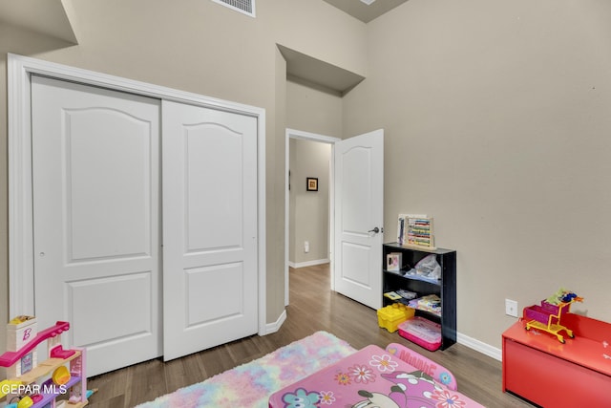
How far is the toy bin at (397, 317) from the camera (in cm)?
254.9
